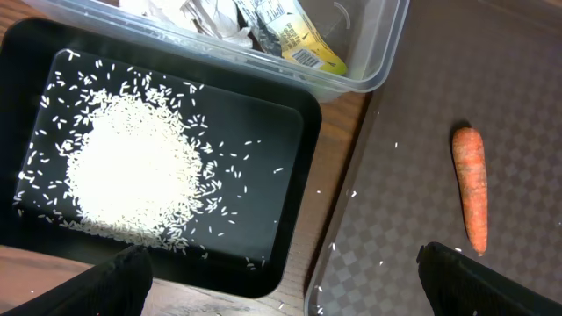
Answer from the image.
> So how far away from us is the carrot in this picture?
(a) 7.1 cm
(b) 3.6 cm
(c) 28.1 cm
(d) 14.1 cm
c
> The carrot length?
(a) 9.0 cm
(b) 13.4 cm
b
